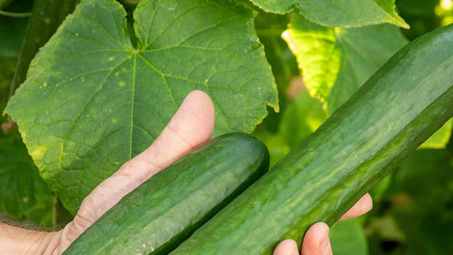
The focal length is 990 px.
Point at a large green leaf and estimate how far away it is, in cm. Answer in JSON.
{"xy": [135, 82], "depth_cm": 61.3}
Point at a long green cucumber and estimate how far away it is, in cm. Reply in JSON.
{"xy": [300, 196], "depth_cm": 55.8}
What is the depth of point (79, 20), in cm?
61.5
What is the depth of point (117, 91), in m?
0.609
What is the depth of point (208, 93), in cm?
61.9
